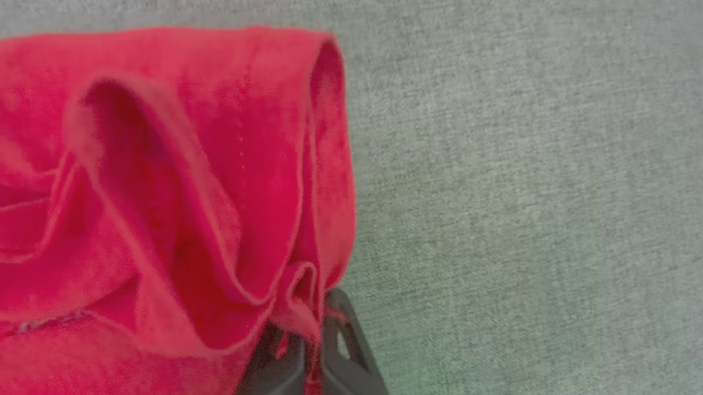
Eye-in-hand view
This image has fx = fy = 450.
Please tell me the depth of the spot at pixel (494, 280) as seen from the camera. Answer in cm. Its depth is about 15.4 cm.
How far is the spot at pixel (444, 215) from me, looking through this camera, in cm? I'd estimate 15.1 cm.
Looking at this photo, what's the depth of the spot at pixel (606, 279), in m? Somewhere near 0.161 m.
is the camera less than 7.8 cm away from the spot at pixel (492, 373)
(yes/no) No
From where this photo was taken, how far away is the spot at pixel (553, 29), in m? Roughly 0.160 m from the viewpoint.
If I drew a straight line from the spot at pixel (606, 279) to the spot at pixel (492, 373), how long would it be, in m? My estimate is 0.051 m.
